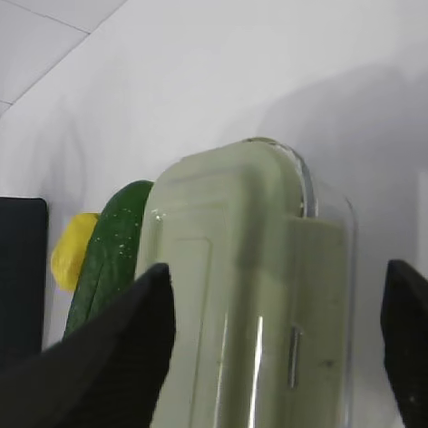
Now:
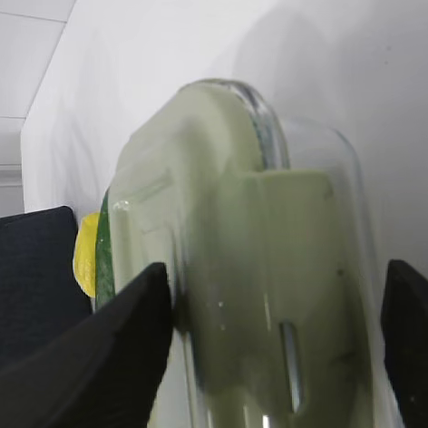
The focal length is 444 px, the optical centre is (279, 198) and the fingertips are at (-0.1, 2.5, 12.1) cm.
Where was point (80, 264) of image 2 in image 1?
[62, 256]
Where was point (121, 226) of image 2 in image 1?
[155, 231]
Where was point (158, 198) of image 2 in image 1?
[201, 215]
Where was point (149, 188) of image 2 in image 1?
[194, 206]
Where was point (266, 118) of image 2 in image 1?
[308, 179]
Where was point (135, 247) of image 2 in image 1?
[163, 251]
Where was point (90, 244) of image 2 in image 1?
[79, 240]
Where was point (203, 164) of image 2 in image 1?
[256, 201]
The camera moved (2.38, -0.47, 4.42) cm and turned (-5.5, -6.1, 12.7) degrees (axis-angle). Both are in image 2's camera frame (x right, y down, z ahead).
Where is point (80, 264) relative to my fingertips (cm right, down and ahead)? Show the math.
Match in image 1: (62, 256)
Lens distortion: small
Corrected for the turn = (62, 256) rotated by (5.5, 6.1, -12.7) degrees = (132, 250)
Disparity in x = 132 - 80 = 52 px
Pixels from centre = 132 - 279 = -147 px
Depth = (focal length × move right - pixels from centre × move ahead) / disparity = (444 × 2.38 - (-147) × 4.42) / 52 = (1056.72 - (-649.74)) / 52 = 1706.46 / 52 = 32.8 cm
Right of the camera ≈ -14.6 cm
Down from the camera ≈ 4.8 cm
Offset = (right, down, depth) - fingertips = (-14.6, 4.8, 32.8) - (-0.1, 2.5, 12.1) = (-14.5, 2.3, 20.7) cm
Between the fingers? no
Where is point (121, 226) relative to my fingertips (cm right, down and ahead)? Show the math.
Match in image 1: (155, 231)
Lens distortion: small
Corrected for the turn = (155, 231) rotated by (5.5, 6.1, -12.7) degrees = (210, 209)
Disparity in x = 210 - 121 = 89 px
Pixels from centre = 210 - 279 = -69 px
Depth = (focal length × move right - pixels from centre × move ahead) / disparity = (444 × 2.38 - (-69) × 4.42) / 89 = (1056.72 - (-304.98)) / 89 = 1361.7 / 89 = 15.3 cm
Right of the camera = (x - centre x) × depth / focal length = (121 - 279) × 15.3 / 444 = -5.4 cm
Down from the camera = (y - centre y) × depth / focal length = (226 - 198) × 15.3 / 444 = 1.0 cm
Offset = (right, down, depth) - fingertips = (-5.4, 1.0, 15.3) - (-0.1, 2.5, 12.1) = (-5.3, -1.5, 3.2) cm
Between the fingers? no
